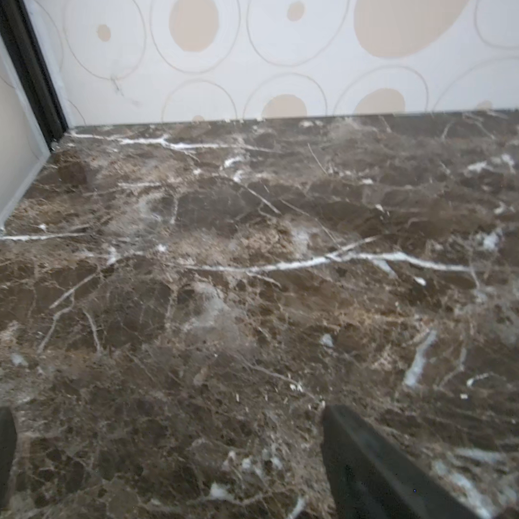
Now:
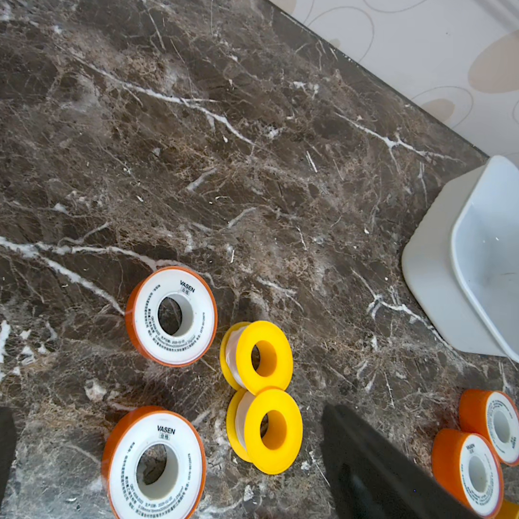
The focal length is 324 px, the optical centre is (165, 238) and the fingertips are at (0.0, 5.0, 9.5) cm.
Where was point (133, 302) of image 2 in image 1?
out of view
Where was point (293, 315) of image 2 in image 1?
out of view
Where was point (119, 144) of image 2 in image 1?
[271, 350]
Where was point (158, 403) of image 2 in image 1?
out of view
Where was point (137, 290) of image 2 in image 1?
out of view
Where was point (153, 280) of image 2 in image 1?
out of view
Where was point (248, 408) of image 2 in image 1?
out of view
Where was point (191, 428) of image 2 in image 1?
out of view
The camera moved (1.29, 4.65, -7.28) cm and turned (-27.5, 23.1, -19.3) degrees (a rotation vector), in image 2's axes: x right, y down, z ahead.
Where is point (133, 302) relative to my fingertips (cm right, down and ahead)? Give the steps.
In image 1: out of view, so can't triangulate
Depth ≈ 24.5 cm
Right of the camera ≈ -2.4 cm
Down from the camera ≈ 4.6 cm
Offset = (right, down, depth) - fingertips = (-2.4, 4.6, 24.5) - (0.0, 5.0, 9.5) = (-2.4, -0.4, 15.0) cm
If I closed now, would that point be between the fingertips? no
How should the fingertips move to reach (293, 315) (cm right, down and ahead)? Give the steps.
In image 1: out of view, so can't triangulate
Depth ≈ 32.1 cm
Right of the camera ≈ 12.7 cm
Down from the camera ≈ 7.1 cm
Offset = (right, down, depth) - fingertips = (12.7, 7.1, 32.1) - (0.0, 5.0, 9.5) = (12.7, 2.1, 22.6) cm
If I closed now, would that point be between the fingertips? no
